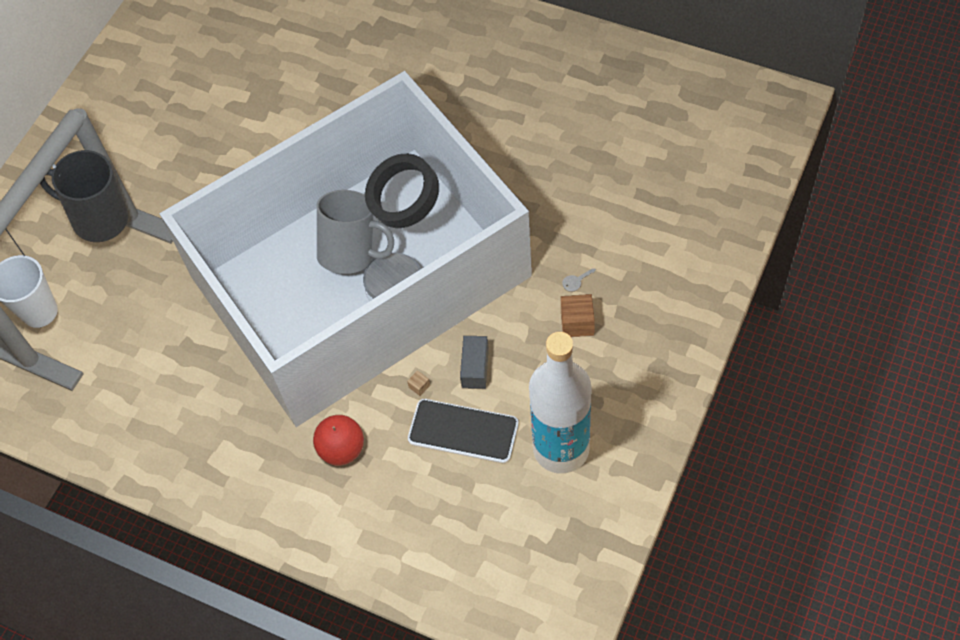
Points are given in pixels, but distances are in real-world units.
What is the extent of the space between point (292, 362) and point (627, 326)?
48.3 cm

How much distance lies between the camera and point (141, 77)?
211.9 centimetres

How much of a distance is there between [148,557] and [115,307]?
716mm

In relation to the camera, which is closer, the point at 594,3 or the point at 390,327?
the point at 390,327

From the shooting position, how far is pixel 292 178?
6.177ft

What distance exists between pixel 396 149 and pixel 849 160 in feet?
4.021

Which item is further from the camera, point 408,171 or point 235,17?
point 235,17

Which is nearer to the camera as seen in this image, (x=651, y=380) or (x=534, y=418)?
(x=534, y=418)

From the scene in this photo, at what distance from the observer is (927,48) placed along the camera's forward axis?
115.35 inches

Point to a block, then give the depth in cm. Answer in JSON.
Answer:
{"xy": [577, 315], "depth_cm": 181.2}

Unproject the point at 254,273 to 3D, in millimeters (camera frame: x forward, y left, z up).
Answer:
(1924, 330, 68)

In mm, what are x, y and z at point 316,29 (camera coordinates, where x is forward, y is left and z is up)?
(2146, 267, 474)

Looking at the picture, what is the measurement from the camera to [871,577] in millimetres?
2366

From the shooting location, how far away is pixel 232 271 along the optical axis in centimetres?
192.8

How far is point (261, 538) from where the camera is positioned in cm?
173.0

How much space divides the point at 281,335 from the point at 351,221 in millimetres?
193

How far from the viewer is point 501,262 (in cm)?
181.0

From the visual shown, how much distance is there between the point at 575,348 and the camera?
1837 millimetres
